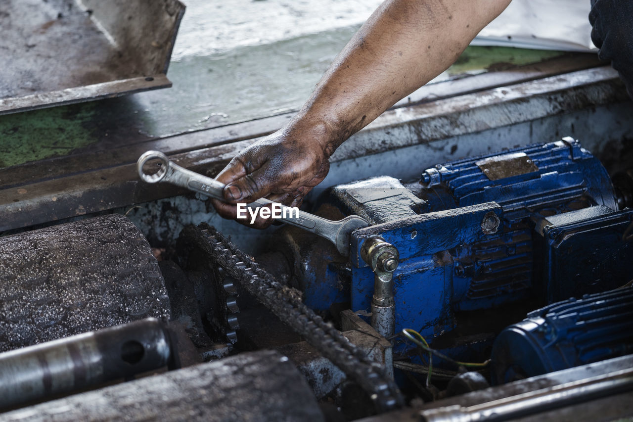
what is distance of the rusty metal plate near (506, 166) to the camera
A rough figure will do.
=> 5 feet
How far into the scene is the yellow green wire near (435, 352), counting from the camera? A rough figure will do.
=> 4 feet
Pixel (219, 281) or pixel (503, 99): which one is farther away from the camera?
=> pixel (503, 99)
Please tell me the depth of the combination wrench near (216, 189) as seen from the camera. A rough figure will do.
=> 4 feet
